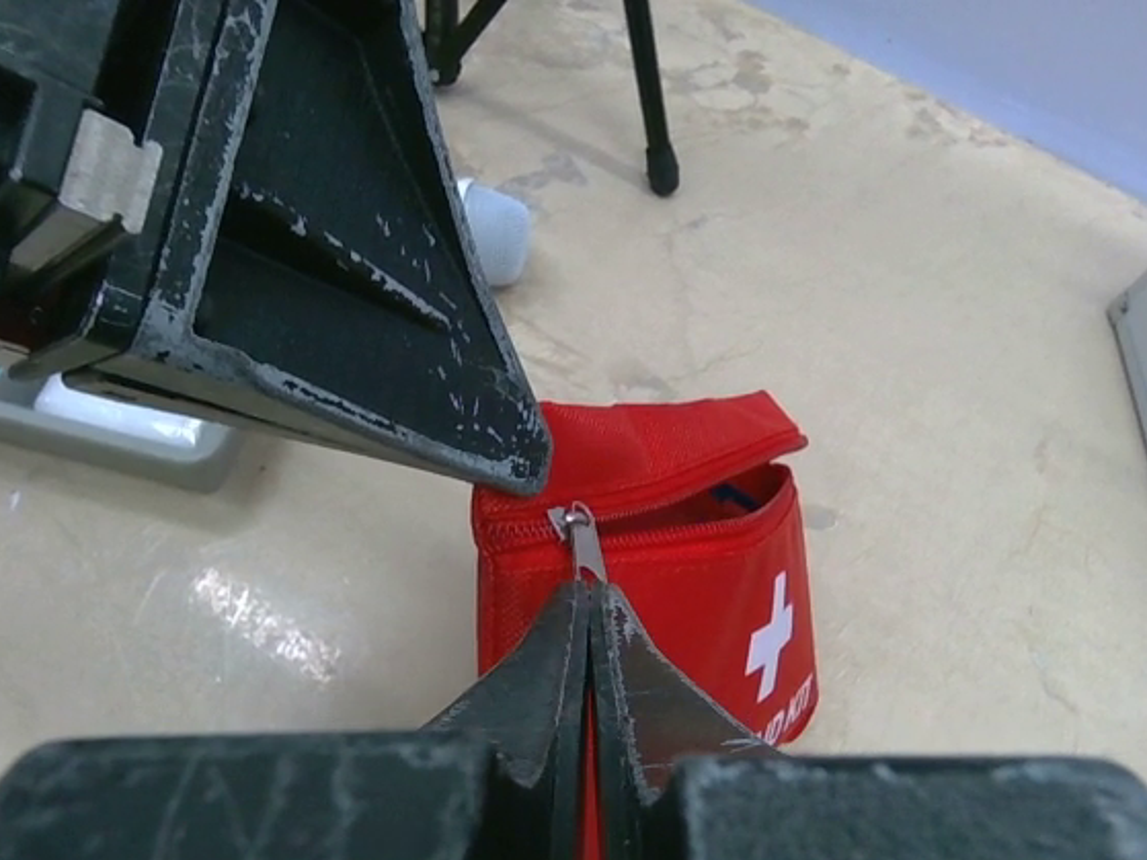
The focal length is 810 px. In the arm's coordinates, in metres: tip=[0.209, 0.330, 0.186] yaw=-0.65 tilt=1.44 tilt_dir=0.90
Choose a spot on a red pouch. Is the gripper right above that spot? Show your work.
Red pouch: at (692, 501)
Where the gripper would land: (528, 804)
Gap right in the picture ≈ 0.027 m
Gap up in the picture ≈ 0.038 m
Picture right, in the arm's axes = (cos(yaw), sin(yaw)) = (cos(-0.65), sin(-0.65)) = (0.796, -0.605)
Picture up, in the arm's axes = (-sin(yaw), cos(yaw)) = (0.605, 0.796)
Move = gap right × picture right + gap up × picture up = 0.027 × (0.796, -0.605) + 0.038 × (0.605, 0.796) = (0.044, 0.014) m
Target = tip + move = (0.209, 0.330) + (0.044, 0.014) = (0.253, 0.344) m
Length of the move = √(0.044² + 0.014²) = 0.046 m
Lined up (within 0.02 m)? 0.046 ≥ 0.02, so no
